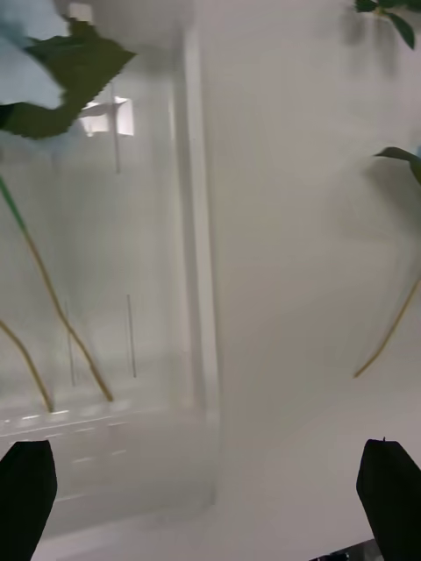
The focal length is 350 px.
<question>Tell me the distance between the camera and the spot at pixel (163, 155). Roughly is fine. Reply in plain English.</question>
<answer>The camera is 30 cm from the spot at pixel (163, 155).</answer>
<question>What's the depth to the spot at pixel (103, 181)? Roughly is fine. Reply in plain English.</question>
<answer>29 cm or so.</answer>
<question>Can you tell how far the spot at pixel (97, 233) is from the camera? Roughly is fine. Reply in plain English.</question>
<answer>I'd say 29 cm.</answer>
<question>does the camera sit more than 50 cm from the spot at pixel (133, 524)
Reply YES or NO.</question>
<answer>NO.</answer>
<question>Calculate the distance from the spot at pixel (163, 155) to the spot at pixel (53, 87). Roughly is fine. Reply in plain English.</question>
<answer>I'd say 10 cm.</answer>
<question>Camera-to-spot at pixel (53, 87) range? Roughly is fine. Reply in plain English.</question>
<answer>It's roughly 27 cm from the lens.</answer>
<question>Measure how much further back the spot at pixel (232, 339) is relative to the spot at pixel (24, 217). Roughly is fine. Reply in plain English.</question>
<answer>It's 6 cm deeper.</answer>
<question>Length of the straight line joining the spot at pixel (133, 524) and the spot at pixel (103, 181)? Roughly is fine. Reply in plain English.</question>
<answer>Looks like 31 cm.</answer>
